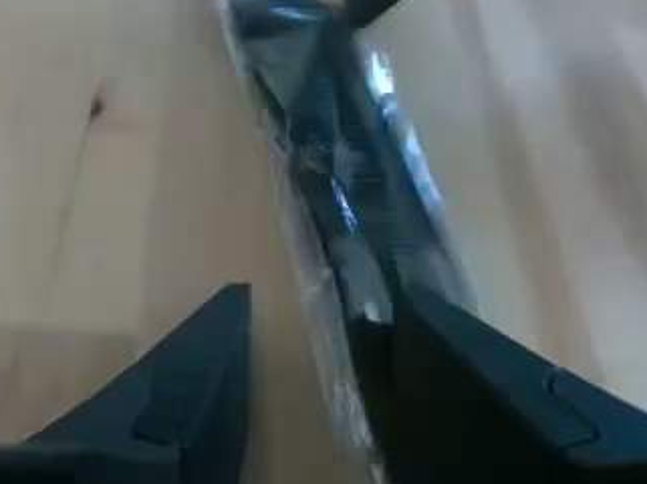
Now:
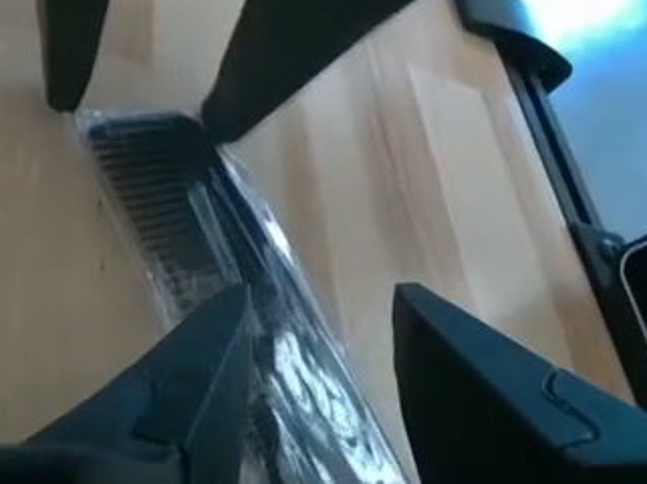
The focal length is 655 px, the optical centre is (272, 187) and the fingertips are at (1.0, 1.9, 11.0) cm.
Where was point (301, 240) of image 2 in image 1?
[524, 230]
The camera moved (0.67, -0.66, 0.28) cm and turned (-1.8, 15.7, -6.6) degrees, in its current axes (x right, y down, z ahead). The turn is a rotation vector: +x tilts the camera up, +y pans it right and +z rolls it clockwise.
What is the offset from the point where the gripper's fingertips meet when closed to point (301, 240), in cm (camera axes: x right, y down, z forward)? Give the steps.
Same point in image 1: (524, 230)
Lens distortion: small
Without the rotation = (524, 230) rotated by (1.8, -15.7, 6.6) degrees = (328, 224)
Shift in x = 328 - 301 = 27 px
Pixels from centre = 328 - 272 = 56 px
Depth = (focal length * move right - pixels from centre * move ahead) / shift = (655 * 0.67 - 56 * 0.28) / 27 = (438.85 - 15.68) / 27 = 423.17 / 27 = 15.7 cm
Right of the camera = (x - centre x) * depth / focal length = (301 - 272) * 15.7 / 655 = 0.7 cm
Down from the camera = (y - centre y) * depth / focal length = (240 - 187) * 15.7 / 655 = 1.3 cm
From the fingertips = (right, down, depth) - fingertips = (0.7, 1.3, 15.7) - (1.0, 1.9, 11.0) = (-0.3, -0.6, 4.7) cm
Between the fingers? no
